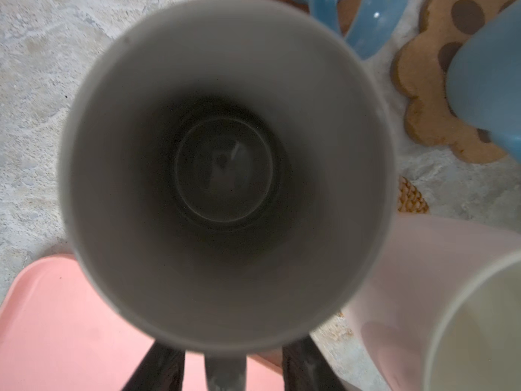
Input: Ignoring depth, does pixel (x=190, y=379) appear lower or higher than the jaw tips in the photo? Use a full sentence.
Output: In the photo, pixel (x=190, y=379) appears lower than the jaw tips.
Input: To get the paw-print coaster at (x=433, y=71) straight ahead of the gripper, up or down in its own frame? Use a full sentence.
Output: In the gripper's own frame, pointing straight at the paw-print coaster at (x=433, y=71) requires the gripper to move up.
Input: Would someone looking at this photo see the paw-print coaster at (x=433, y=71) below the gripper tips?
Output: No.
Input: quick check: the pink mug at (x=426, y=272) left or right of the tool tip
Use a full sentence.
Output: In this image, the pink mug at (x=426, y=272) sits on the gripper's right.
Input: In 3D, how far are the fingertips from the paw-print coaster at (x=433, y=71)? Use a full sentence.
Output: The gap from the gripper tips to the paw-print coaster at (x=433, y=71) is around 0.202 m.
